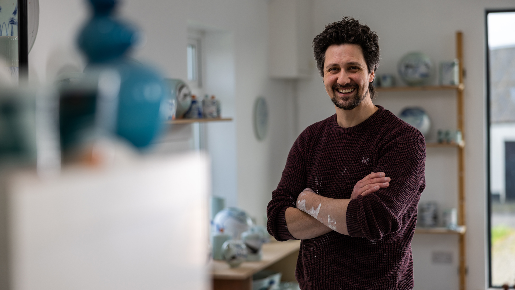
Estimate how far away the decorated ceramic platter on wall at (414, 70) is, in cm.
403.1
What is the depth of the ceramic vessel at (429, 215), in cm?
401.6
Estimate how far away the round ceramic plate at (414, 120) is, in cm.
405.1
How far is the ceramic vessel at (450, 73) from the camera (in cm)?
393.4
